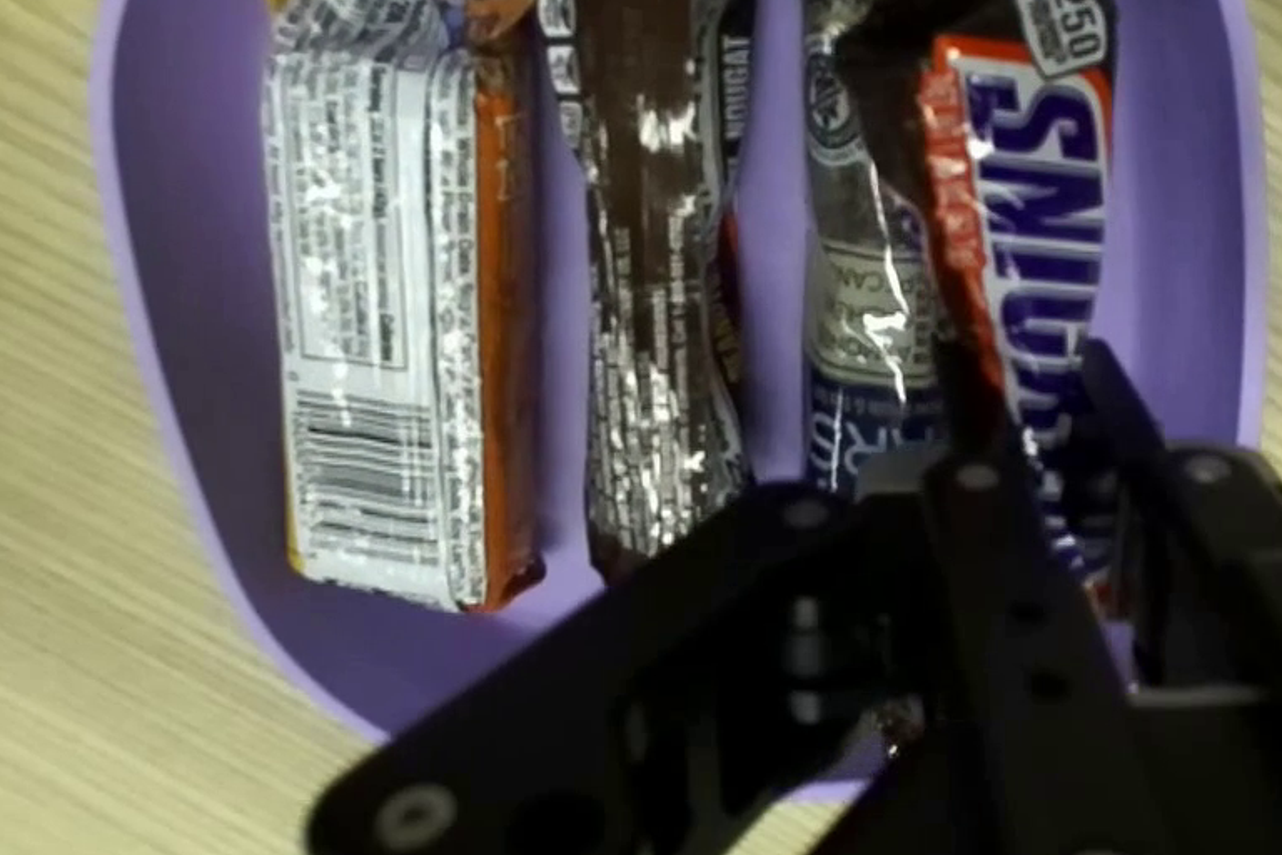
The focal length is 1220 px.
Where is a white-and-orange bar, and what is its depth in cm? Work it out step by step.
Location: (364, 321)
Endpoints: (271, 253), (531, 250)
Apparent size = √((531 − 271)² + (253 − 250)²) = 260 px
Actual size ≈ 4.2 cm
Depth = focal length × actual size ÷ apparent size = 1220 × 4.2 ÷ 260 = 19.7 cm
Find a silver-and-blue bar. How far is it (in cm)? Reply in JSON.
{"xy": [877, 289], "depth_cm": 19.4}
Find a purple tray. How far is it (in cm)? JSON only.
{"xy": [164, 171], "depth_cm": 20.4}
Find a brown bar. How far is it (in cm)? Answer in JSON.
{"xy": [651, 121], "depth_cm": 18.3}
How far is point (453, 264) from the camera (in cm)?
19.7
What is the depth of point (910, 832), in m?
0.083
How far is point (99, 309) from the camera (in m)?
0.239
